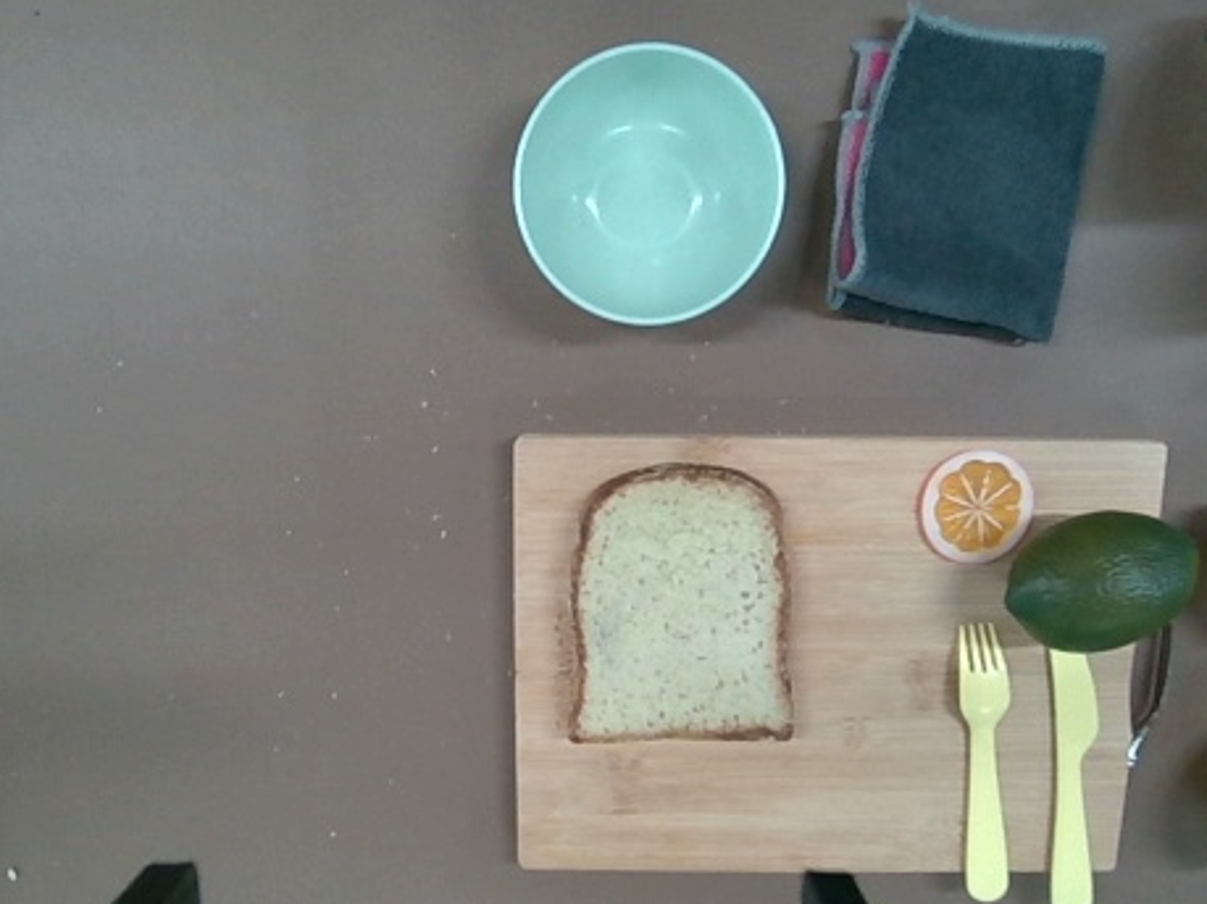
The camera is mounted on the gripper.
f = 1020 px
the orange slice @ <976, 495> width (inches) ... 2.2
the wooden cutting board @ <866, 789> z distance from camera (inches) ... 21.6
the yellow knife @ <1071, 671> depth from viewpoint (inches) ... 20.9
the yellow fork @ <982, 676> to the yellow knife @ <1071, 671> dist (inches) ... 2.0
